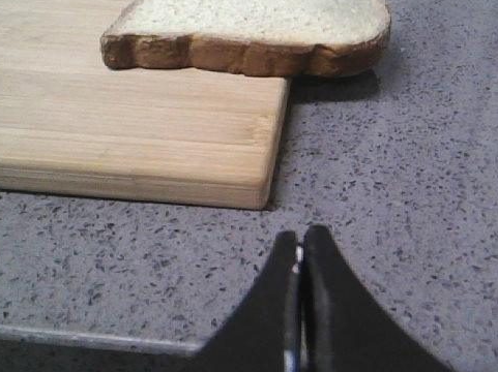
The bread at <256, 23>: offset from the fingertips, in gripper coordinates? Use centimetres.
2.5 left, then 3.0 up, then 16.2 forward

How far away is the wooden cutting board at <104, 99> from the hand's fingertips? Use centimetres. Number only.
14.8

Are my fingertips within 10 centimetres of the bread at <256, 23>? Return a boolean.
false

